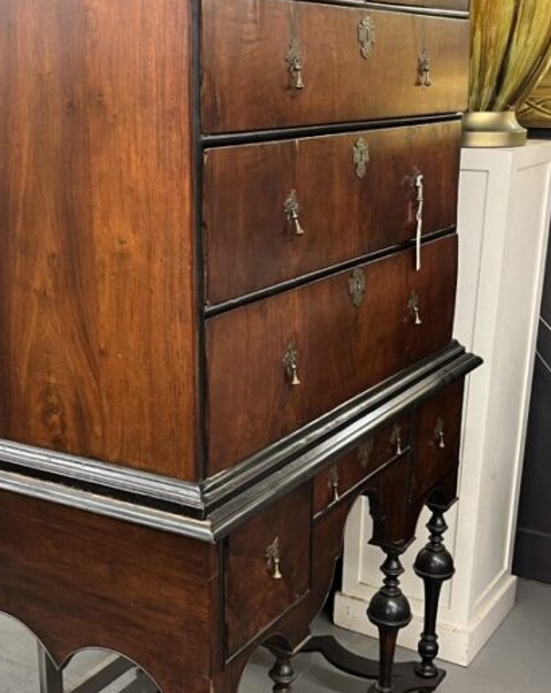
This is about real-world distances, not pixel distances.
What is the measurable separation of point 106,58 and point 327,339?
1.75 ft

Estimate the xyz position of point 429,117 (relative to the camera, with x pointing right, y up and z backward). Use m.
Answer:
(0.26, 0.39, -1.85)

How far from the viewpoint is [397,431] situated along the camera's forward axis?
72.8 inches

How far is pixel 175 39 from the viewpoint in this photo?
120cm

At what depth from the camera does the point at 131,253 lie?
1.30 m

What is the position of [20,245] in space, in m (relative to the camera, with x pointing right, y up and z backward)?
(-0.34, 0.14, -1.39)

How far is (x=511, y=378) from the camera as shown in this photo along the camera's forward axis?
8.34 ft

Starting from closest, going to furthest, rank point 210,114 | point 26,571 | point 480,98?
point 210,114
point 26,571
point 480,98

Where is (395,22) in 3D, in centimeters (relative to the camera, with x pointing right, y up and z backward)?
(18, 50, -167)

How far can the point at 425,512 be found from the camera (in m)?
2.59

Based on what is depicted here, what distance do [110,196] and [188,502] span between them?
15.4 inches

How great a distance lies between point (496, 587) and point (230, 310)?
161cm

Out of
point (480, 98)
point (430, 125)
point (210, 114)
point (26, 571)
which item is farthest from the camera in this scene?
point (480, 98)

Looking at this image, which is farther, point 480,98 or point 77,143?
point 480,98

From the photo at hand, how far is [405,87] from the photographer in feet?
5.68

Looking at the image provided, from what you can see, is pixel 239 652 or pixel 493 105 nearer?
pixel 239 652

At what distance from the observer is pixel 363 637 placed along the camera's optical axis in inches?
104

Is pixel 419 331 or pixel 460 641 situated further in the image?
pixel 460 641

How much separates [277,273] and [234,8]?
13.4 inches

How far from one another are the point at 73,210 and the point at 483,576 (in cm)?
162

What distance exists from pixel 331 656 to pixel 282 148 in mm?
1323

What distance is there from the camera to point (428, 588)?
86.2 inches

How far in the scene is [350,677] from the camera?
2.44 metres
